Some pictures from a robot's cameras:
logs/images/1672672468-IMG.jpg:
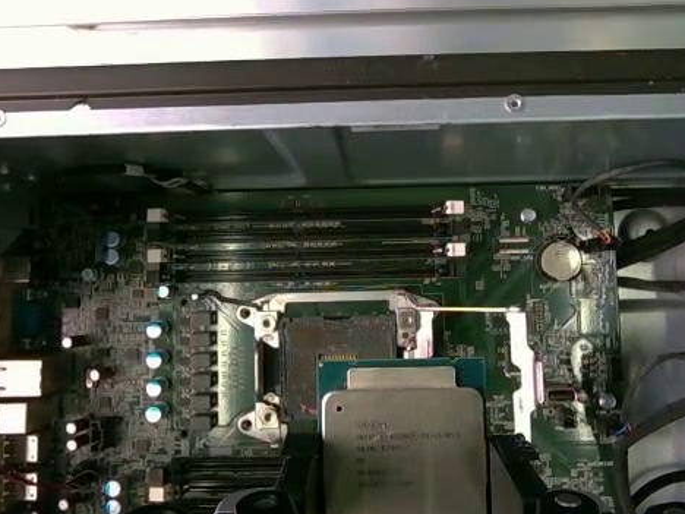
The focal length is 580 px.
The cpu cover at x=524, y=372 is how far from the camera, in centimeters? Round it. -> 29
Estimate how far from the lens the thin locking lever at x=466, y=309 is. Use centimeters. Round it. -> 29
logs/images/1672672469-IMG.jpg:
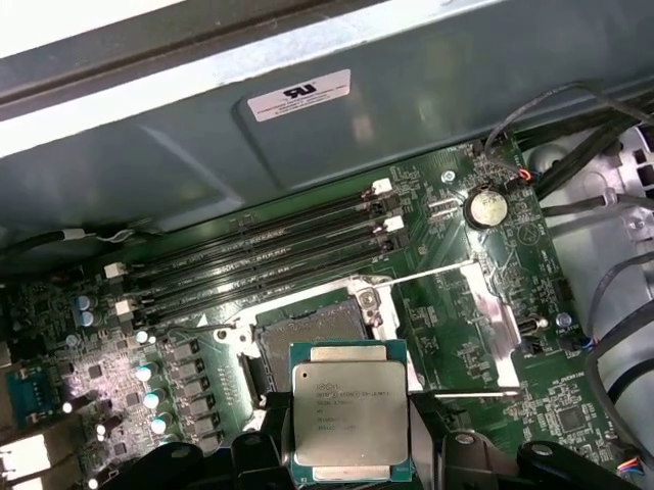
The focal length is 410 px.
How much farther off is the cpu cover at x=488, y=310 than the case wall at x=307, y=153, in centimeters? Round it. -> 5
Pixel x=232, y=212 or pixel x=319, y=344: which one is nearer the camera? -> pixel x=319, y=344
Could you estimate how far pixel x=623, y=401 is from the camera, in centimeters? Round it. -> 23
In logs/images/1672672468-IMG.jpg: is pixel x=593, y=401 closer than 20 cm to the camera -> no
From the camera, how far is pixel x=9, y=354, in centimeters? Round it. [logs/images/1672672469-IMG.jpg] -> 20
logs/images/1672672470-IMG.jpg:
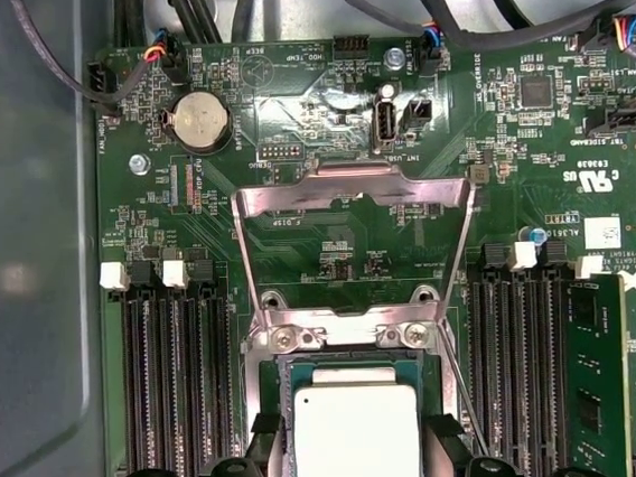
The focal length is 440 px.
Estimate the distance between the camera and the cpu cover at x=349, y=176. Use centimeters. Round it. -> 16
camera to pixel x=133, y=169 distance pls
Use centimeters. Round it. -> 16
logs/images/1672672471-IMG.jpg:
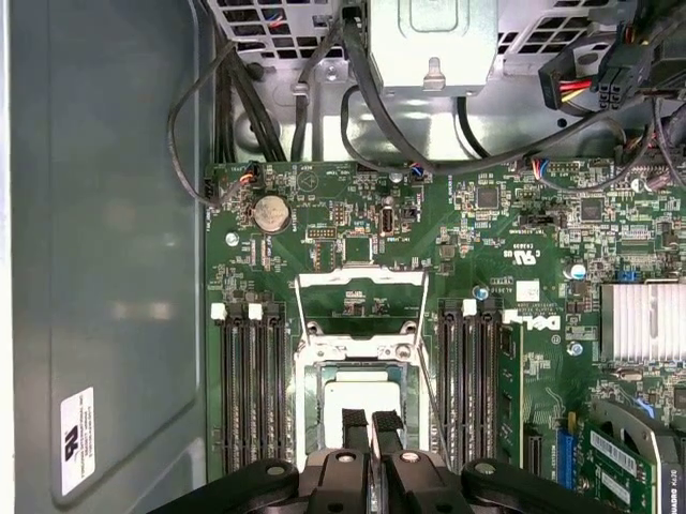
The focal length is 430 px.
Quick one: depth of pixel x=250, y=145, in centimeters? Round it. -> 26
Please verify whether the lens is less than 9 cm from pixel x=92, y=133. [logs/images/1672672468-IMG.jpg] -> no
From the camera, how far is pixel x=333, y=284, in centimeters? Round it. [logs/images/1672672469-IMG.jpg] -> 22
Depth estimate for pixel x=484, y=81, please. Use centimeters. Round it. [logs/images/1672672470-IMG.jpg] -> 16
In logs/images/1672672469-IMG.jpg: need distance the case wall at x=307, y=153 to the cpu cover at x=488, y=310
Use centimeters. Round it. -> 13
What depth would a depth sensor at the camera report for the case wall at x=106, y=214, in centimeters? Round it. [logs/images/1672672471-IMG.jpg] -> 16
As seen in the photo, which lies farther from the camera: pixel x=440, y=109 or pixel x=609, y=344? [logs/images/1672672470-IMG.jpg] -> pixel x=440, y=109
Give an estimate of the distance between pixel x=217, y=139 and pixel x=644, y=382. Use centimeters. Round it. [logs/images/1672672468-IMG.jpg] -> 25
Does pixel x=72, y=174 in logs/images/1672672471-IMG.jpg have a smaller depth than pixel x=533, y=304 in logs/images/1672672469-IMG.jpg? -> yes
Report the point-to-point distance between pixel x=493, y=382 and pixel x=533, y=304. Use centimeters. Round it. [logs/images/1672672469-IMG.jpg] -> 5
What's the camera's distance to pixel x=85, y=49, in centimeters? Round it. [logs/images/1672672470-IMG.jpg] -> 16
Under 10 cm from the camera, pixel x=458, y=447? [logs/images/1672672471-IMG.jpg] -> no
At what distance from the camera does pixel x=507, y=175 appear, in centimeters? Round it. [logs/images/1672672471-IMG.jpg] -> 24
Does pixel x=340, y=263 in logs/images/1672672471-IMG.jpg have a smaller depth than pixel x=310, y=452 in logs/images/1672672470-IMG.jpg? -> no
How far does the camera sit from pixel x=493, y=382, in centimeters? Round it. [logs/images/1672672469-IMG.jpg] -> 22
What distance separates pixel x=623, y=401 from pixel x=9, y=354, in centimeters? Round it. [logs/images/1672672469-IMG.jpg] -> 33
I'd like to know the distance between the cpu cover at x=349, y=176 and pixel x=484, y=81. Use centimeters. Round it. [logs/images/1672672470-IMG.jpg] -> 6
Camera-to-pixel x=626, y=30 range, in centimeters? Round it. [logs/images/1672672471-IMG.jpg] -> 16
